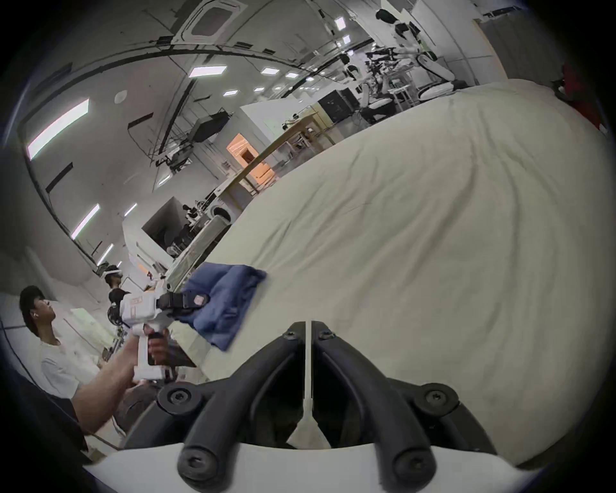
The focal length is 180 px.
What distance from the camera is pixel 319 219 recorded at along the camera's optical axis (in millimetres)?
381

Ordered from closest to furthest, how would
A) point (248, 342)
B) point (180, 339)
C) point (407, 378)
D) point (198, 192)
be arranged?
point (407, 378) → point (248, 342) → point (180, 339) → point (198, 192)

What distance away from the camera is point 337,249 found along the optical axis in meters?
0.27

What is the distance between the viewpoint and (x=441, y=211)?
187 mm

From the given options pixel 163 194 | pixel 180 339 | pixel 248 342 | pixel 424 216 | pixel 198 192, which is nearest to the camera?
pixel 424 216

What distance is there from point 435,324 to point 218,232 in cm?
223.1

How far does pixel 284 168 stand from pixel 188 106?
5232 millimetres

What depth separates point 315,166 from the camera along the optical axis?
2.645 ft

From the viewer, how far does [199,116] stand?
5283 mm

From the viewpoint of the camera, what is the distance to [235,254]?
0.63 metres

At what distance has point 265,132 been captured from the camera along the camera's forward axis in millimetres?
5956

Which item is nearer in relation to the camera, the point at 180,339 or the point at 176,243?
the point at 180,339

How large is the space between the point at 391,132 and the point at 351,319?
632 millimetres

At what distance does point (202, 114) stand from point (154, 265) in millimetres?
6278

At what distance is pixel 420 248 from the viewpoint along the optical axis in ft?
0.59

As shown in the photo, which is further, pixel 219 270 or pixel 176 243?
pixel 176 243

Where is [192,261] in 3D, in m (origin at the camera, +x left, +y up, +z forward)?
(1.202, -0.148, 1.656)

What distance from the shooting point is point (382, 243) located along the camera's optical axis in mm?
223

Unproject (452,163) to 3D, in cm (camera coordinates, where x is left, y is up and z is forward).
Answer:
(-24.3, 14.1, 22.3)

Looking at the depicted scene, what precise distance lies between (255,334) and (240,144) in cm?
815.7

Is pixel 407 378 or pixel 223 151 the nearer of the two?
pixel 407 378

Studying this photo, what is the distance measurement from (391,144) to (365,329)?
0.49 meters

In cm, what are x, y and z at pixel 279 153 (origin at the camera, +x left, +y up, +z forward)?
(111.1, 364.2, 644.3)
